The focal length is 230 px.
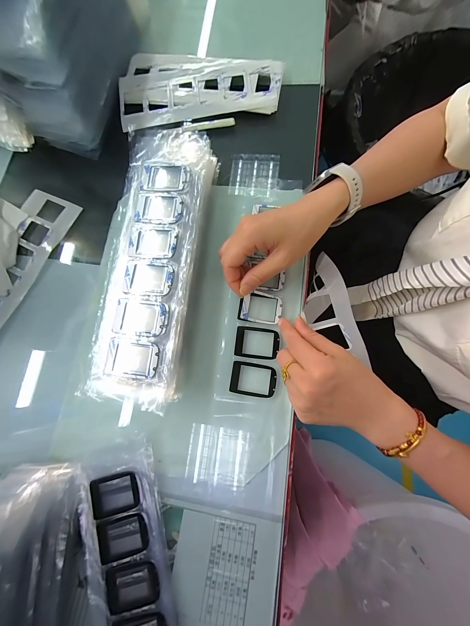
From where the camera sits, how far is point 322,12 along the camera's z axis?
484mm

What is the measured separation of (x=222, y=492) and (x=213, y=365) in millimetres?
133

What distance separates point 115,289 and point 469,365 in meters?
0.336

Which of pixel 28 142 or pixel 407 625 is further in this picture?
pixel 407 625

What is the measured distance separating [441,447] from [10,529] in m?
0.377

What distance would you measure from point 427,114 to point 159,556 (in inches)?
22.39

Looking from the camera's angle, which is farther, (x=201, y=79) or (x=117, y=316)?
(x=201, y=79)

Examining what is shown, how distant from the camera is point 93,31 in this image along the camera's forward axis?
31.4 centimetres

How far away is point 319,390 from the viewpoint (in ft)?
0.673

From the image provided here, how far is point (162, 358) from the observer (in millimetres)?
227

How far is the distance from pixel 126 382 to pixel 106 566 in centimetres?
19.1

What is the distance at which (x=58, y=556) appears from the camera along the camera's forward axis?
0.750 feet

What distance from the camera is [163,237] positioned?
9.90 inches

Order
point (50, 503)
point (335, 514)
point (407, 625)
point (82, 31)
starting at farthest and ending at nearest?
1. point (407, 625)
2. point (335, 514)
3. point (82, 31)
4. point (50, 503)

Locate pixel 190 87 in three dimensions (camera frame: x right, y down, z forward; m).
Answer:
(-0.065, -0.331, 0.343)

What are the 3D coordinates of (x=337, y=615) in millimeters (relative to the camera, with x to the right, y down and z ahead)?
(285, 846, 653)

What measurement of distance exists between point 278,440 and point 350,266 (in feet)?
1.041

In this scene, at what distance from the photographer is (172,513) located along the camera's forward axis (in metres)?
0.251

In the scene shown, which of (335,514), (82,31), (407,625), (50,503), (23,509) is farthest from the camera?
(407,625)

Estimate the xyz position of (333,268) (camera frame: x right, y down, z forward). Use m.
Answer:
(0.130, -0.058, 0.310)

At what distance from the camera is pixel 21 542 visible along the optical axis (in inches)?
8.03

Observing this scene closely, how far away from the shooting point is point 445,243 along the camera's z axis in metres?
0.221

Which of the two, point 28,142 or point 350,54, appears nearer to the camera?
point 28,142
